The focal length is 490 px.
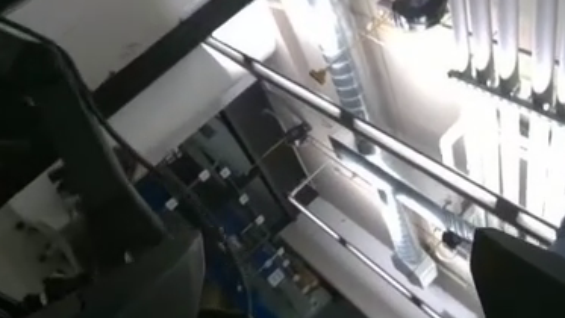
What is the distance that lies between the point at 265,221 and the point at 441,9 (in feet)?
10.92

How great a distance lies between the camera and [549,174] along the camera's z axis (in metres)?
3.16

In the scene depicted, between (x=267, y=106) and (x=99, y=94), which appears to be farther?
(x=267, y=106)

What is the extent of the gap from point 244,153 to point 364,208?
1587 millimetres

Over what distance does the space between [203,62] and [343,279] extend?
297.3 centimetres

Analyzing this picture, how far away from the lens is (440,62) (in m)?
3.67

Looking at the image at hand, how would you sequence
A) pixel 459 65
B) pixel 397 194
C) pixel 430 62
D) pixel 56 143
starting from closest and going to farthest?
pixel 56 143 → pixel 459 65 → pixel 430 62 → pixel 397 194

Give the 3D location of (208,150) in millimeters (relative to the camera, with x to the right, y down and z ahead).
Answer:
(-806, -90, 5421)

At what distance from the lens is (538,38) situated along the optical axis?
231.6 cm

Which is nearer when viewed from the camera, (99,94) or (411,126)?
(99,94)

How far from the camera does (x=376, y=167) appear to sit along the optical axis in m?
5.18

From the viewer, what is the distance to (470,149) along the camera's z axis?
3.59 metres

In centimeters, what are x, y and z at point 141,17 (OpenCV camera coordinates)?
(-152.5, -153.9, 540.6)

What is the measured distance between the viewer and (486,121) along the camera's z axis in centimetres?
320.6

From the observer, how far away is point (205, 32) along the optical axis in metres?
0.81

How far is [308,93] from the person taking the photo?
4.59 m

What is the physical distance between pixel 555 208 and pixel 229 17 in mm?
3300

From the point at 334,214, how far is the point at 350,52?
246.9cm

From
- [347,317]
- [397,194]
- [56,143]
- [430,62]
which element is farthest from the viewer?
[347,317]

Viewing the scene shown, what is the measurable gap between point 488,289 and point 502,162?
12.026 feet

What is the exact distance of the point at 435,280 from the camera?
229.42 inches

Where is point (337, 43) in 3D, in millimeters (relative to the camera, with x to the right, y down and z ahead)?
(465, -979, 4154)
